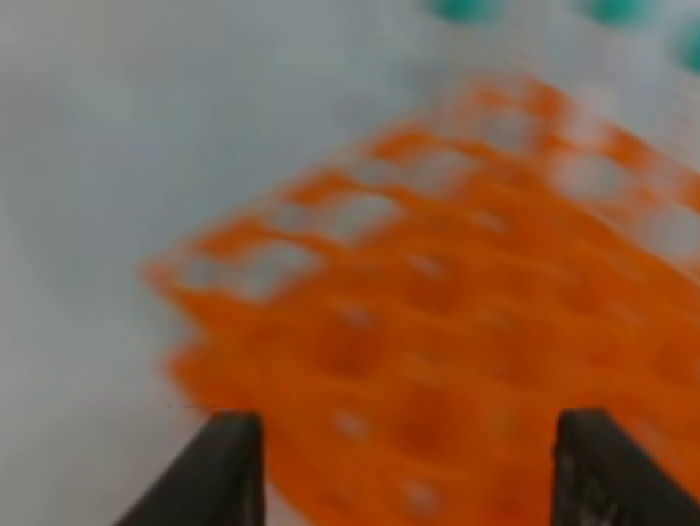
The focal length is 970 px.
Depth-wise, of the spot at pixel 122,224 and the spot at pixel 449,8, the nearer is the spot at pixel 449,8.
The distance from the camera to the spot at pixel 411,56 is 467mm.
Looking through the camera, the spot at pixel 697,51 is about 327mm away.
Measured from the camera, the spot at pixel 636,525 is 89mm away.
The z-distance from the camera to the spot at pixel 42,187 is 400mm.
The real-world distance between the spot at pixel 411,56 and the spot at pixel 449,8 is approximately 154mm.
